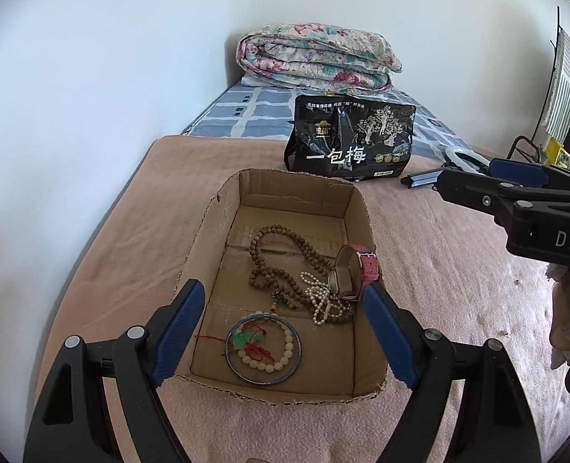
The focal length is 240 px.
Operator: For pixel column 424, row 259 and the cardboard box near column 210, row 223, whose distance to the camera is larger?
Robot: pixel column 424, row 259
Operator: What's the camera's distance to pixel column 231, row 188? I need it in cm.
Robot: About 30.7 centimeters from the camera.
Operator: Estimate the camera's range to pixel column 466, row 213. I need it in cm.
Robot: That's 38.8 centimeters.
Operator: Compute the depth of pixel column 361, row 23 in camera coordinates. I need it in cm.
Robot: Its depth is about 100.8 centimeters.
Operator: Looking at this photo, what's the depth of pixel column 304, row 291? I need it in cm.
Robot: It's about 26.0 centimeters away.
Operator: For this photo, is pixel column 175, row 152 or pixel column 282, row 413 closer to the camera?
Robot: Pixel column 282, row 413 is the nearer one.
